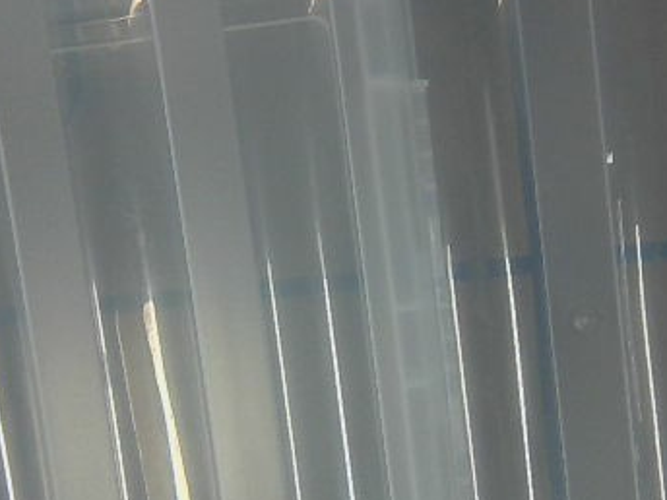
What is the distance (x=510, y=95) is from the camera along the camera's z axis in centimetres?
47.0

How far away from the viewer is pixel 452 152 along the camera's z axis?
47.7cm

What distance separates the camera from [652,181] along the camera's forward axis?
1.506 feet

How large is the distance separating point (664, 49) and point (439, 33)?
0.384 feet

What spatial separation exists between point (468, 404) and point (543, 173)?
0.429 ft

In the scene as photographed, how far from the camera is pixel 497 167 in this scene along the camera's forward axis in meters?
0.47

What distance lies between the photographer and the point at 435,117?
18.80 inches

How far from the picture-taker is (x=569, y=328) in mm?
471

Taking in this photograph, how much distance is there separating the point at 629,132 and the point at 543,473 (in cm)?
18.9

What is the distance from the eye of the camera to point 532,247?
472mm

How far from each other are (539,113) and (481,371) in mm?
141

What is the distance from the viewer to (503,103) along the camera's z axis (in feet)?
1.54

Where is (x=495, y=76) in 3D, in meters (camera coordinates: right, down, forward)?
(0.085, -0.091, 0.471)

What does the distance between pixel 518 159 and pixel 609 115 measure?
5.3 cm

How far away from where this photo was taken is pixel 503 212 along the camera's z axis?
0.47 meters

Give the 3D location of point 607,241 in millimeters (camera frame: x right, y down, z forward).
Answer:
(145, -5, 465)

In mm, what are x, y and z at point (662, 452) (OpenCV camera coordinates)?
(177, 109, 466)
